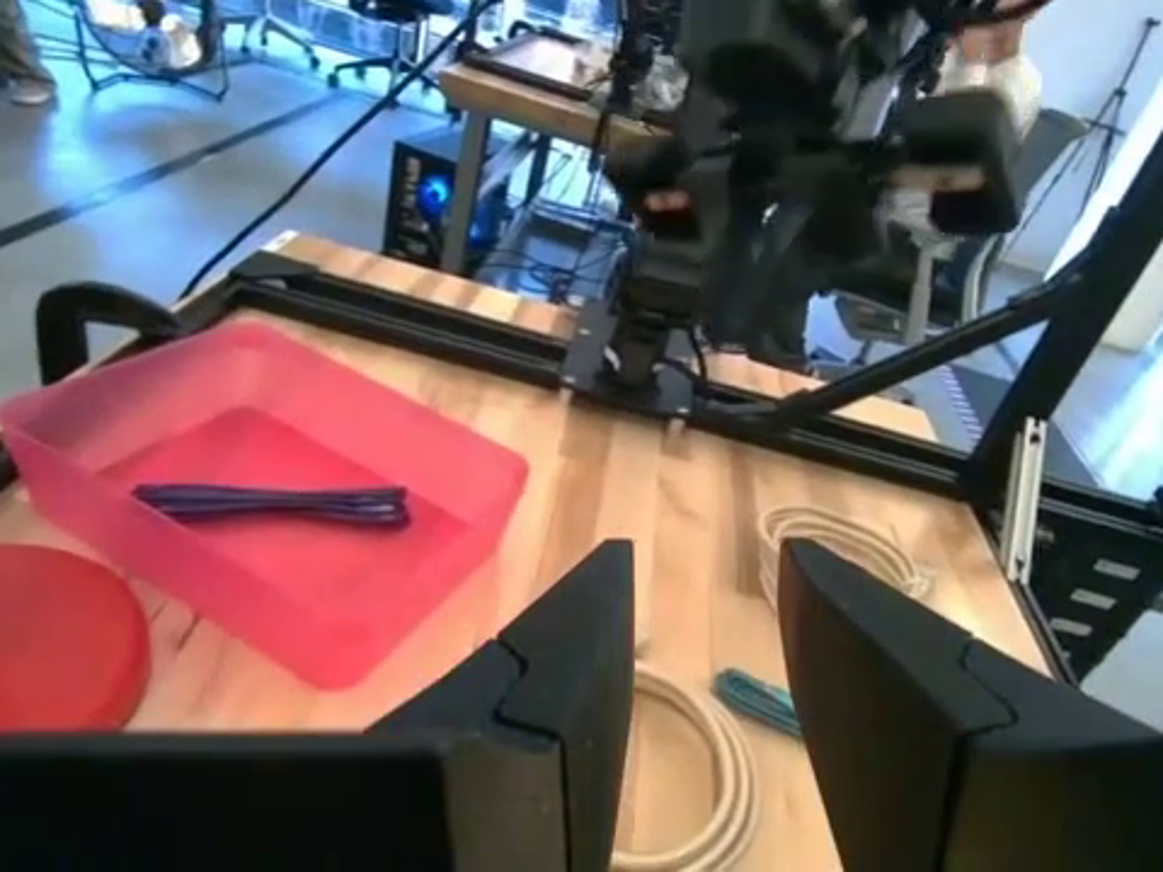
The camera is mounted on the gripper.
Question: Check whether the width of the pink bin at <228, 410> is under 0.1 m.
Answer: nope

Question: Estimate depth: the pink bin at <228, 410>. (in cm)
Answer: approximately 58.6 cm

